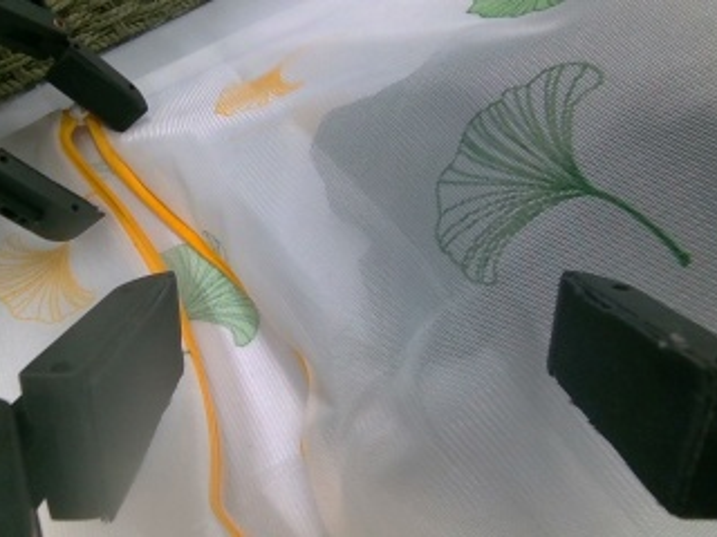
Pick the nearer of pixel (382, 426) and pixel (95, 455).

pixel (95, 455)

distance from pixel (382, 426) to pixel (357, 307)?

1.6 in

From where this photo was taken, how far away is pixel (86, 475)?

2.5 in

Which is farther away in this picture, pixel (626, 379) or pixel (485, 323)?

pixel (485, 323)

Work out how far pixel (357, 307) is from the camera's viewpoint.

6.7 in

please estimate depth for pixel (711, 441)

2.6 in

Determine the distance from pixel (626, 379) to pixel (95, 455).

3.1 in

